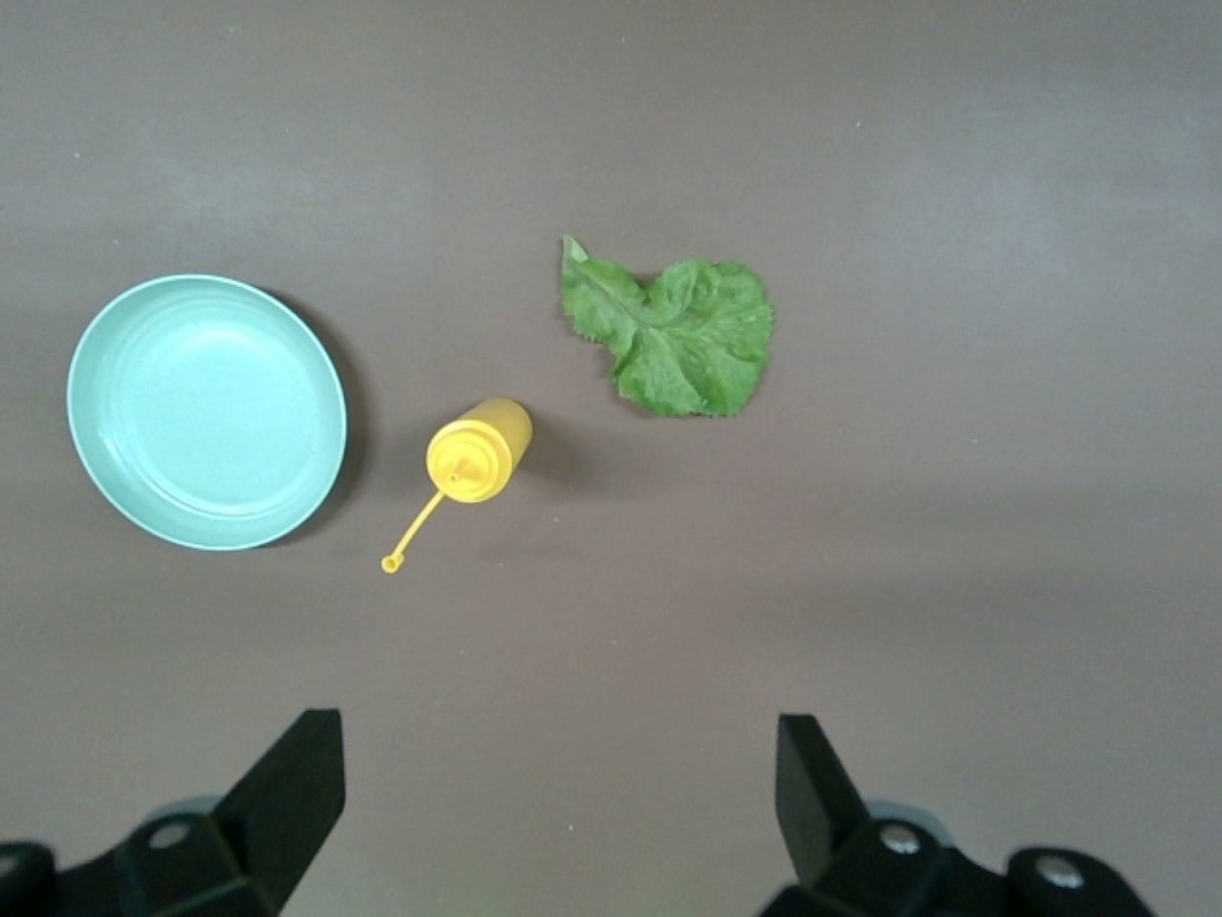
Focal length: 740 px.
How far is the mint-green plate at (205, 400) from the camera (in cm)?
52.7
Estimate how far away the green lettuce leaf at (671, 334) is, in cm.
53.4
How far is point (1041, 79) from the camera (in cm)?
50.4
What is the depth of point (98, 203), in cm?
52.0
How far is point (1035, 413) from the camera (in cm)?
54.8
